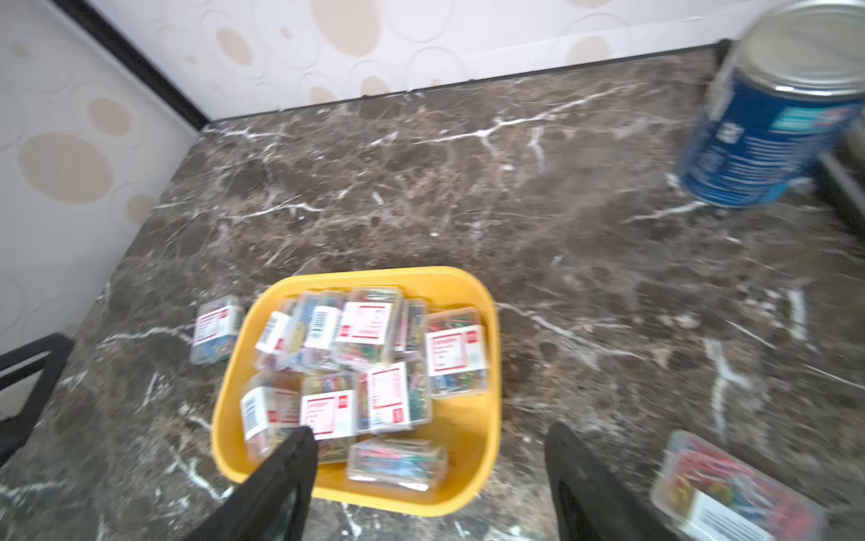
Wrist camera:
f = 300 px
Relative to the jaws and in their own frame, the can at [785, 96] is 23 cm to the right, 9 cm up and 16 cm forward.
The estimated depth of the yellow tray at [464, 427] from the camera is 26 cm.
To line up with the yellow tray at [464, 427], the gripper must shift right.
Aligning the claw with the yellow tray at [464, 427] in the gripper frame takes 3 cm to the right and 14 cm down.
